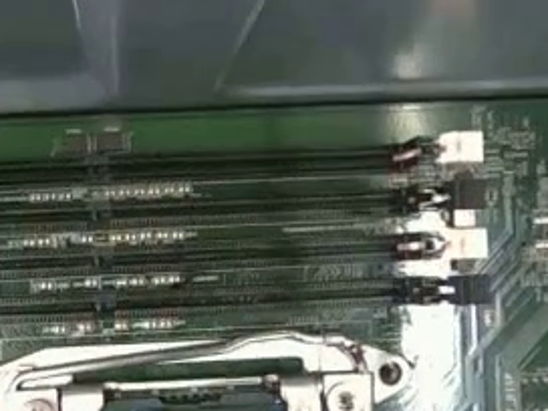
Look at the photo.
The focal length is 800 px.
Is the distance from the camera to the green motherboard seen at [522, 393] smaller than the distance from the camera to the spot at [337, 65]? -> nope
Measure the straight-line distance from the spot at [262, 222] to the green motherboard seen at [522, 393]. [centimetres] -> roughly 7.5 centimetres
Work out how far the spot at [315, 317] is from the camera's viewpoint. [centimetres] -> roughly 18.8 centimetres
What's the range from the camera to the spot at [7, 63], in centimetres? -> roughly 15.2 centimetres
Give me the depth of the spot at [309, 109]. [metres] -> roughly 0.191 metres
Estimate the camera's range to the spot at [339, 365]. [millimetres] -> roughly 187 millimetres
